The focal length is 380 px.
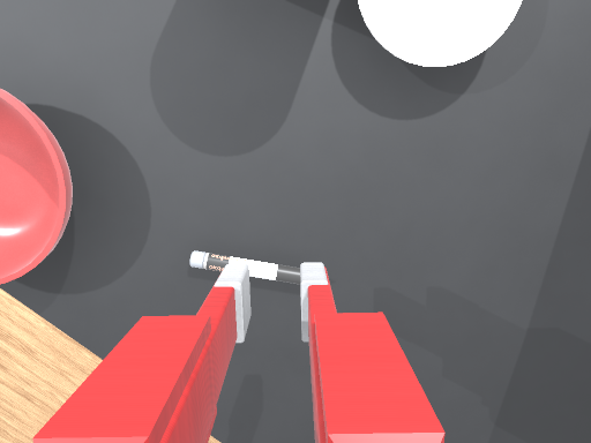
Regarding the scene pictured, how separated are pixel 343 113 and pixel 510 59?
9.9 cm

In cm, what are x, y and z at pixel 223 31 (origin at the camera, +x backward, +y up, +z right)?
(-20.8, 10.5, -4.0)

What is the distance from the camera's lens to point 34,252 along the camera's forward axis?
0.215 m

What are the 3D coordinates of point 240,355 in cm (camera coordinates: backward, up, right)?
(-25.2, -9.0, -3.7)

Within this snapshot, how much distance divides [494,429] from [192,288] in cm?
23.5

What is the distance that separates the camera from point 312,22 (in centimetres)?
20.8

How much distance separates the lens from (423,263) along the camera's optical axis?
24.0 cm

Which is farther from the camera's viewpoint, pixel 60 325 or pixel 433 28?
pixel 60 325

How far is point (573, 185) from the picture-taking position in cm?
23.1

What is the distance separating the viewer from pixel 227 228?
233mm

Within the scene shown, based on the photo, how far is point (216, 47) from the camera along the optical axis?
0.689ft

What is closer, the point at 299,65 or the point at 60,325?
the point at 299,65

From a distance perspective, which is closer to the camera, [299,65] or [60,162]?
[60,162]

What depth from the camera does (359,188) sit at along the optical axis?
9.01 inches

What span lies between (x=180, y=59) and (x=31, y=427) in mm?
1512

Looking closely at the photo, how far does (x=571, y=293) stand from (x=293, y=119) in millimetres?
213

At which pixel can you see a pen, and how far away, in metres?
(255,267), 0.229 metres

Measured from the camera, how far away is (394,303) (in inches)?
9.69
